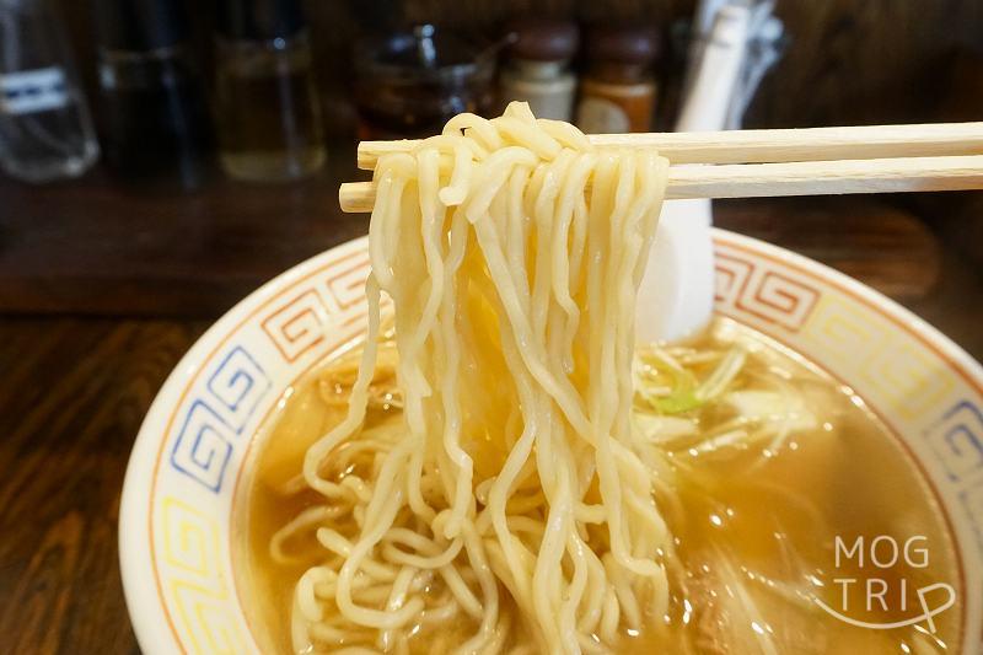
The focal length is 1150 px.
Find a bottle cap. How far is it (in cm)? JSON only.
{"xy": [623, 44], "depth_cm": 71.3}
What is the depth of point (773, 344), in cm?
61.0
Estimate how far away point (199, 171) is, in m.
0.776
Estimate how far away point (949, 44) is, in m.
0.743
